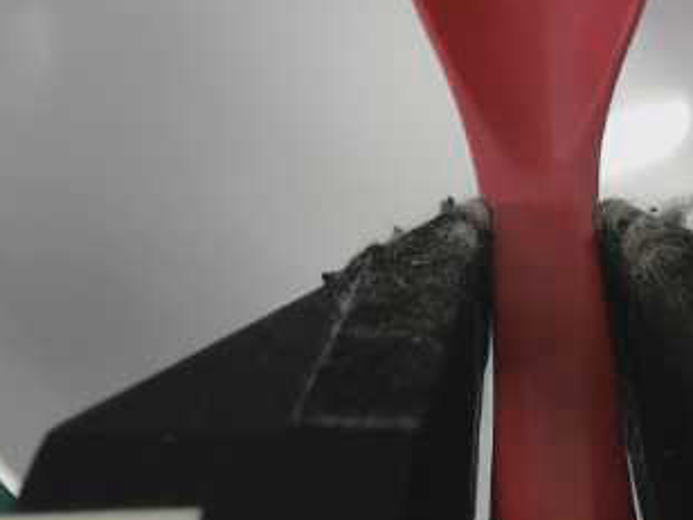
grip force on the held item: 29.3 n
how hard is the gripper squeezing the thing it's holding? 29.3 n
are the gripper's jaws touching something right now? yep, they're closed around an object.
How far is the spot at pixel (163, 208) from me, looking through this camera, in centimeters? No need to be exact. 24
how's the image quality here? it's pretty soft and low-res, with blocky compression and a bright glare spot on the right.
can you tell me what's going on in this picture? a black gripper with worn, fuzzy-looking fingertips is holding a smooth red utensil that widens toward the top of the frame. behind it is a large, plain pale grey-white surface with a bright shiny patch on the right. a bit of green peeks in at the bottom left corner.
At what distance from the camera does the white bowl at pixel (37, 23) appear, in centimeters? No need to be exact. 23
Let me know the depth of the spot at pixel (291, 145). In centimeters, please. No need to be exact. 25
